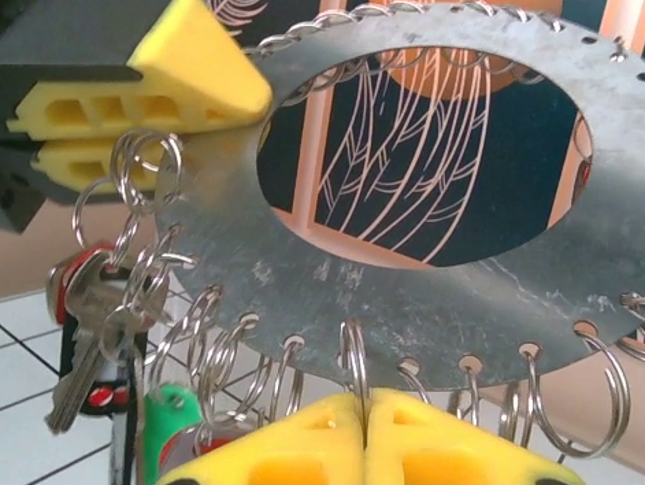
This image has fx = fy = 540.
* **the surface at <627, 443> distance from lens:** 0.54 meters
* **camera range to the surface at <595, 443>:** 0.55 meters
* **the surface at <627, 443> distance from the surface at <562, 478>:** 0.58 meters
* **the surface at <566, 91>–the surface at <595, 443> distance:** 0.53 meters
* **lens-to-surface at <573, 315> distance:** 0.10 meters
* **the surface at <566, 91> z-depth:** 0.14 meters
